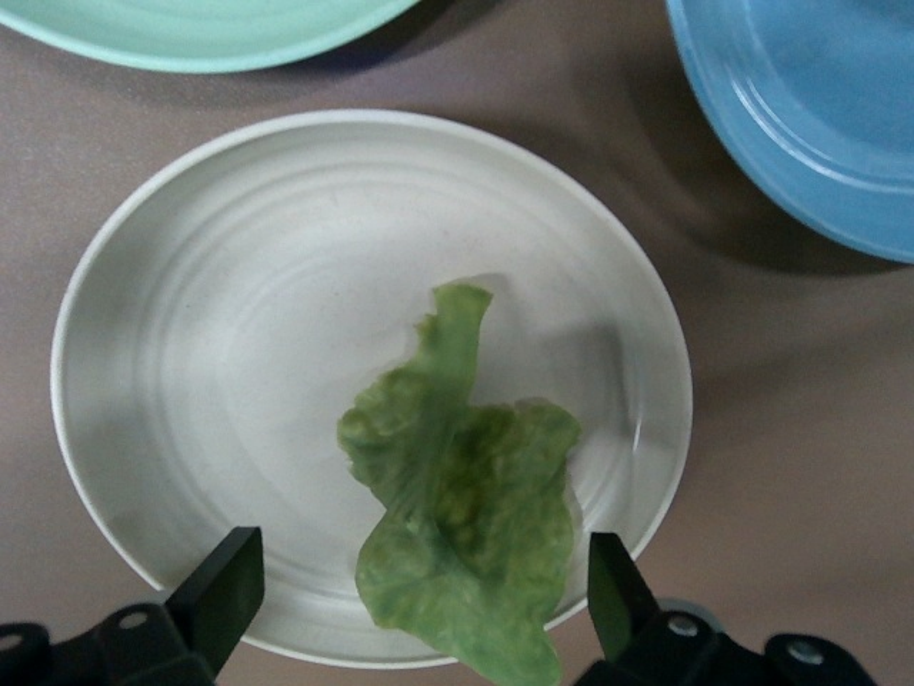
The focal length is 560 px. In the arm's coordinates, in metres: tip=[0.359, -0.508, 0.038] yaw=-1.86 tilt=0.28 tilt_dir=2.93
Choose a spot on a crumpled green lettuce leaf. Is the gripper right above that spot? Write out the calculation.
Crumpled green lettuce leaf: pixel (457, 530)
Where the gripper would land: (427, 548)
Offset right in the picture ≈ 0.010 m
Offset up in the picture ≈ 0.003 m
Picture right, in the arm's axes = (cos(yaw), sin(yaw)) = (cos(-1.86), sin(-1.86)) = (-0.285, -0.958)
Picture up, in the arm's axes = (-sin(yaw), cos(yaw)) = (0.958, -0.285)
Move = offset right × picture right + offset up × picture up = 0.010 × (-0.285, -0.958) + 0.003 × (0.958, -0.285) = (0.000, -0.010) m
Goal = tip + move = (0.359, -0.508) + (0.000, -0.010) = (0.359, -0.518) m
Distance to move = √(0.000² + (-0.010)²) = 0.010 m
Lined up (within 0.02 m)? 0.010 < 0.02, so yes
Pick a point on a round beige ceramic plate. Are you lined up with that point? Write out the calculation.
Round beige ceramic plate: pixel (216, 329)
Where the gripper would land: (427, 548)
Offset right in the picture ≈ -0.068 m
Offset up in the picture ≈ 0.059 m
Picture right, in the arm's axes = (cos(yaw), sin(yaw)) = (cos(-1.86), sin(-1.86)) = (-0.285, -0.958)
Picture up, in the arm's axes = (-sin(yaw), cos(yaw)) = (0.958, -0.285)
Move = offset right × picture right + offset up × picture up = -0.068 × (-0.285, -0.958) + 0.059 × (0.958, -0.285) = (0.076, 0.048) m
Goal = tip + move = (0.359, -0.508) + (0.076, 0.048) = (0.435, -0.460) m
Distance to move = √(0.076² + 0.048²) = 0.090 m
Lined up (within 0.02 m)? 0.090 ≥ 0.02, so no
